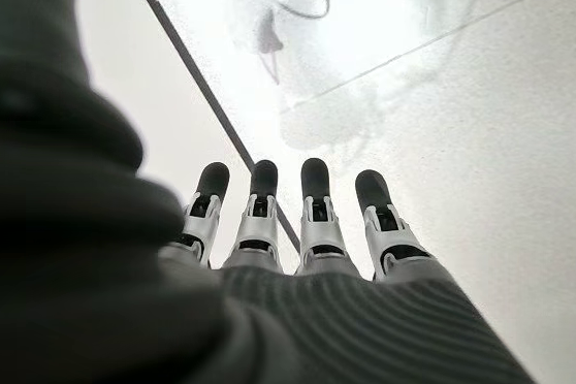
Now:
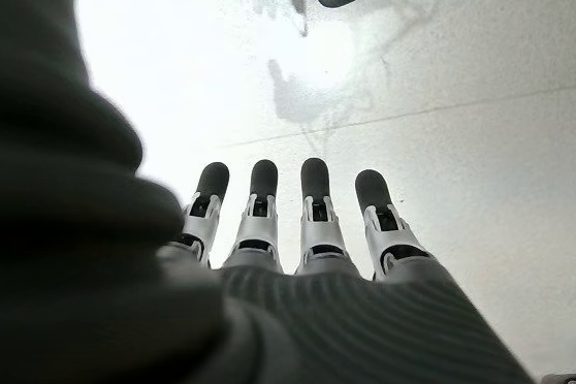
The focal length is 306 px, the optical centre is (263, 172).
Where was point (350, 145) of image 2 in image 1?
[537, 36]
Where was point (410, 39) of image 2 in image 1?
out of view
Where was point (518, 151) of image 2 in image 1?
out of view
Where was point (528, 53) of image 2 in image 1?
out of view
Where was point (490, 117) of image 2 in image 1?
out of view
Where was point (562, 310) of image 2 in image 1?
out of view
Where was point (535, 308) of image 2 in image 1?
out of view
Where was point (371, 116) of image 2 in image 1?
out of view
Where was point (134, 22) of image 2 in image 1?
out of view
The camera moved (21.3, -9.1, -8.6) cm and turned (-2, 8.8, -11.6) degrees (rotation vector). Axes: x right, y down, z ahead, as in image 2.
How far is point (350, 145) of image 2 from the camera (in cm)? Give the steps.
Match in image 1: (537, 36)
Lens distortion: small
Corrected for the turn = (537, 36) rotated by (2, -8.8, 11.6) degrees = (484, 88)
Disparity in x = 484 − 350 = 134 px
Pixels from centre = 484 − 263 = 221 px
Depth = (focal length × move right − pixels from centre × move ahead) / disparity = (306 × 21.3 − 221 × (-8.6)) / 134 = (6517.8 − (-1900.6)) / 134 = 8418.4 / 134 = 62.8 cm
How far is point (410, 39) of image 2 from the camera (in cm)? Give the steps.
Match in image 1: out of view, so can't triangulate
Estimated depth ≈ 52.3 cm
